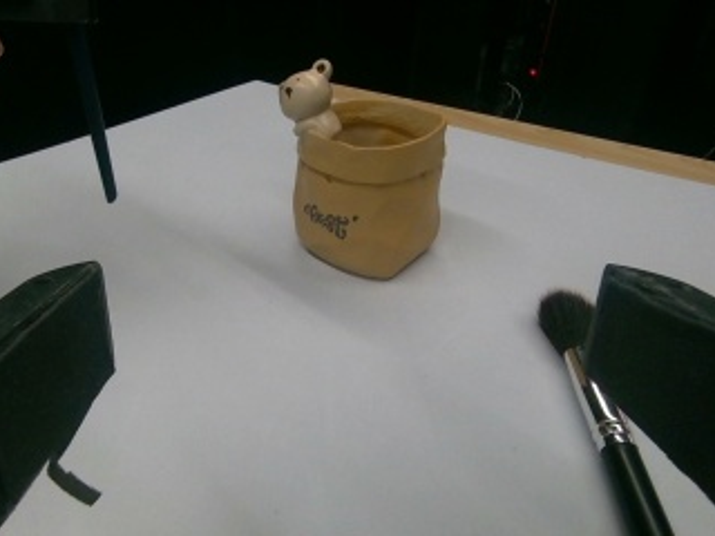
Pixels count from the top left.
### After a 180-degree roll of the camera about its lens axis, is the tan fabric-look cup @ (365, 199) pictured to the right or left of the black makeup brush @ (566, 311)?
right

### If the handle @ (637, 501) gets picked up only if it is not farther from the camera than the tan fabric-look cup @ (365, 199), does the handle @ (637, 501) get picked up?
yes

### If you slide a card upward over the picture from the bottom, which of the tan fabric-look cup @ (365, 199) or the handle @ (637, 501) disappears later?
the tan fabric-look cup

### Going to the tan fabric-look cup @ (365, 199) after the black makeup brush @ (566, 311), would the gripper head right or left?
left

### Where would you grab the handle @ (637, 501), its left or right side, to pull it out toward the nearest side edge of the image?
right

### If this photo were converted to a disparity image with closer points shown lighter, which would be lighter, the tan fabric-look cup @ (365, 199) or the handle @ (637, 501)?
the handle

